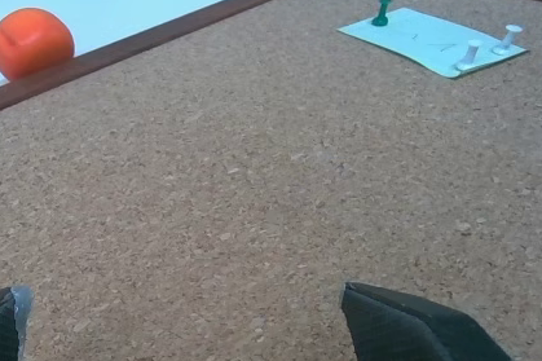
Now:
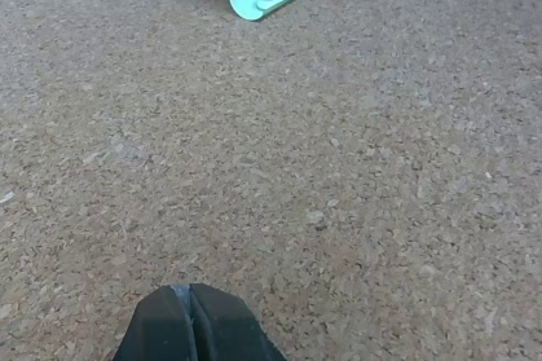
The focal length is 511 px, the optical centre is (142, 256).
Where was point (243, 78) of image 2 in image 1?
[429, 121]
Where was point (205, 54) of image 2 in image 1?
[400, 98]
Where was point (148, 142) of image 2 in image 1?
[341, 154]
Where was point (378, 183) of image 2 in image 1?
[525, 214]
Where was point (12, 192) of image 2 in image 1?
[237, 167]
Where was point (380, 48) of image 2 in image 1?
out of view
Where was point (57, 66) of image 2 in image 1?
[280, 90]
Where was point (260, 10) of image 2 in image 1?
[458, 71]
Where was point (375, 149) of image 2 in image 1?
[531, 190]
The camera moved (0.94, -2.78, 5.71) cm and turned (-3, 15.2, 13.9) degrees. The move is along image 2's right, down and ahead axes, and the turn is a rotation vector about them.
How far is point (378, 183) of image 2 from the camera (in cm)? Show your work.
Same point in image 1: (525, 214)
Lens distortion: too large to triangulate
Estimated depth ≈ 12.7 cm
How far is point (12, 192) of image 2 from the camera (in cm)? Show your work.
Same point in image 1: (237, 167)
Lens distortion: small
With the camera's turn undone = (237, 167) rotated by (3, -15.2, -13.9) degrees = (74, 136)
Shift in x = 74 − 12 = 62 px
Pixels from centre = 74 − 142 = -68 px
Depth = (focal length × move right − pixels from centre × move ahead) / shift = (511 × 0.94 − (-68) × 5.71) / 62 = (480.34 − (-388.28)) / 62 = 868.62 / 62 = 14.0 cm
